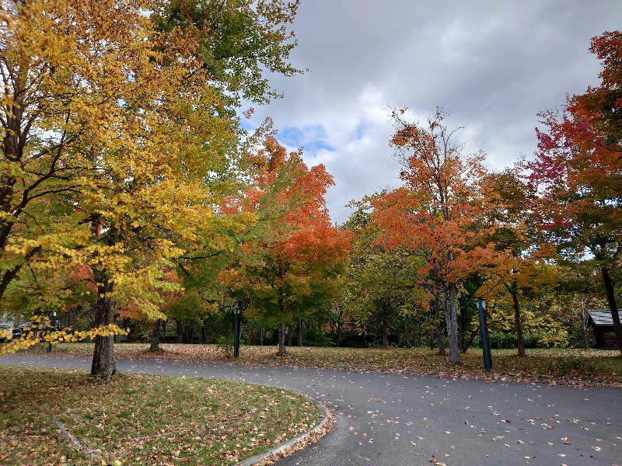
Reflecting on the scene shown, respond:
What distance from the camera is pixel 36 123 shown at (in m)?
5.95

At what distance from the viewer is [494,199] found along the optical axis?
16.6 meters

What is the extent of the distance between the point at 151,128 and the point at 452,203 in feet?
42.0

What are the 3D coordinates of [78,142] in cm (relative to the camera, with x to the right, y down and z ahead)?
(-420, -164, 648)

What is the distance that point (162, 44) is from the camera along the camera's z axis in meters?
9.43

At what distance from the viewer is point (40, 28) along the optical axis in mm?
5105

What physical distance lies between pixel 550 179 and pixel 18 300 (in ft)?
61.0

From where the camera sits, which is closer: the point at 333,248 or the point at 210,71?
the point at 210,71

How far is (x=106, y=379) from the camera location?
961 centimetres

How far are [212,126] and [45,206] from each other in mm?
3923

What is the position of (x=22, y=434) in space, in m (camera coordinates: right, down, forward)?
(-4.71, 3.30, 5.86)

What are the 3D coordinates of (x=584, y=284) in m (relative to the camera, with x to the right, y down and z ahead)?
(11.10, 2.10, 14.56)

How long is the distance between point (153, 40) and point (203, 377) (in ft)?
33.7

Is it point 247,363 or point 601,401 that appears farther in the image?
point 247,363

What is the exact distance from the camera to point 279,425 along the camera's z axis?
268 inches

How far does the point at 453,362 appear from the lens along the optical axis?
1480cm

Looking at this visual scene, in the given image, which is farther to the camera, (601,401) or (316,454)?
(601,401)

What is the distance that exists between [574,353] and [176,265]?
71.3 feet

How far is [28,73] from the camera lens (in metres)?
5.47

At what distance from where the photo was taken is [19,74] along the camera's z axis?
530 cm

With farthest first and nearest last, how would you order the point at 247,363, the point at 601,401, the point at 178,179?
the point at 247,363, the point at 601,401, the point at 178,179

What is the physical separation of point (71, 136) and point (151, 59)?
209 inches

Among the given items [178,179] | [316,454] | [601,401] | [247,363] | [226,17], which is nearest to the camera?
[316,454]
